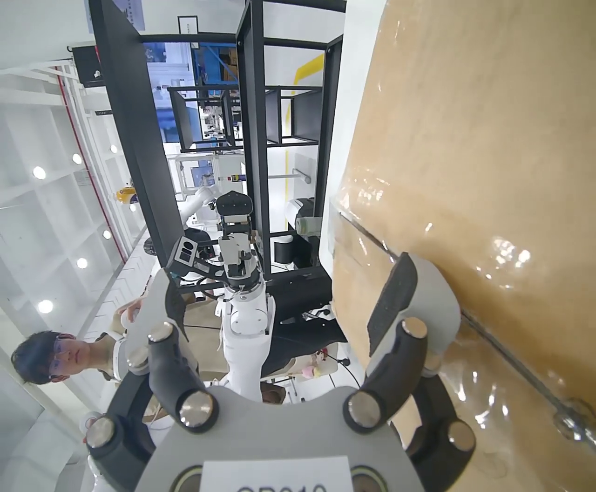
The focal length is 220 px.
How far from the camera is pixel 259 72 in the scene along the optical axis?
544mm

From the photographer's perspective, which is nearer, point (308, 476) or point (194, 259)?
point (308, 476)

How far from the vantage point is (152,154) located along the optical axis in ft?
2.199

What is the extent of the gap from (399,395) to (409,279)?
0.127 ft

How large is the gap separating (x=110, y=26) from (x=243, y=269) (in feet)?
2.088

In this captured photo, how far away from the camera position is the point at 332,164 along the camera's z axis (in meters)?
0.543

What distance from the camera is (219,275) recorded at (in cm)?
41.1

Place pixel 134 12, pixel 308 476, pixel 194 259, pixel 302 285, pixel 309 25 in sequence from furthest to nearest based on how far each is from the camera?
pixel 134 12 > pixel 309 25 > pixel 302 285 > pixel 194 259 > pixel 308 476

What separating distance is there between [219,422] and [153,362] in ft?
0.094

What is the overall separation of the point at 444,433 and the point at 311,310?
36.35 inches

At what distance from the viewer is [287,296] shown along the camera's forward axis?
0.881 m

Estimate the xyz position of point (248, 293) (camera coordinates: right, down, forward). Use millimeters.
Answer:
(-73, 84, 410)

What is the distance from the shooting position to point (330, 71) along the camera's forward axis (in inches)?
33.92

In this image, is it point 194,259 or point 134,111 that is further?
point 134,111

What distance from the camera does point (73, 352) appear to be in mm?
780

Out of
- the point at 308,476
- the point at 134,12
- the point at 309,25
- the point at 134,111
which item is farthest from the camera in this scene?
the point at 134,12

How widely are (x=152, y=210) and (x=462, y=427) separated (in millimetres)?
722

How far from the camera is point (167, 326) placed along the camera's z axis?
8.1 centimetres

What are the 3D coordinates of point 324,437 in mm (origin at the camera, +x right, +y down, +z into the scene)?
(9, 49, 58)

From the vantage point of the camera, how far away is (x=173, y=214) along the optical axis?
32.22 inches

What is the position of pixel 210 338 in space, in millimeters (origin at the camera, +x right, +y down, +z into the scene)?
(-275, 325, 807)

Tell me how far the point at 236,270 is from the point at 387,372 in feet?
1.056

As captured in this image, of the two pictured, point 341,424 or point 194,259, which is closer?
point 341,424
